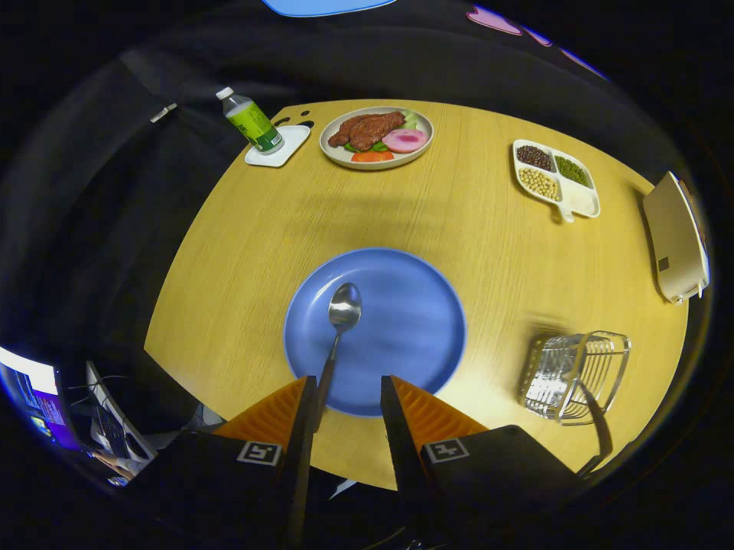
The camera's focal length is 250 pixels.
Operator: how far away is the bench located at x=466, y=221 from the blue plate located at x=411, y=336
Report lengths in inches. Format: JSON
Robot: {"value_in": 7.4}
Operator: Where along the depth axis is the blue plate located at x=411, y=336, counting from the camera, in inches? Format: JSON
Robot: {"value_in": 10.6}
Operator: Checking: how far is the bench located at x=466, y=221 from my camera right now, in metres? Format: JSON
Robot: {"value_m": 0.313}
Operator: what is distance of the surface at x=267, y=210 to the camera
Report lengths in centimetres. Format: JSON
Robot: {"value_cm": 39.7}
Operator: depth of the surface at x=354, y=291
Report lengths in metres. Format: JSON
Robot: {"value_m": 0.299}
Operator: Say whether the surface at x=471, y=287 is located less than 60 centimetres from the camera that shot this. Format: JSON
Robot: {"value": true}
